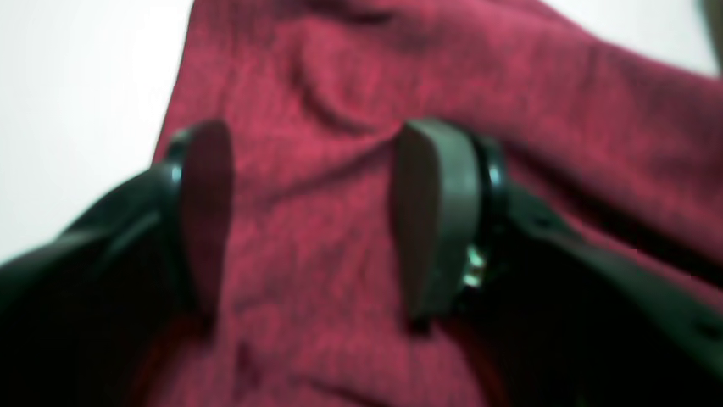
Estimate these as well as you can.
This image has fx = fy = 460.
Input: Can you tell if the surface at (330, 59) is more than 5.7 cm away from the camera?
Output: Yes
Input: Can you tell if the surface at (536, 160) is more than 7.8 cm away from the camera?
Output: Yes
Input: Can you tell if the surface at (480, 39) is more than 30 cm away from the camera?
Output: No
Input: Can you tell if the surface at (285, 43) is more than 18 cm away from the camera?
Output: No
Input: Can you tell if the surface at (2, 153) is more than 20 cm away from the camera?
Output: No
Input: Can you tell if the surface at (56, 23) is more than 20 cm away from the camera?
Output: No
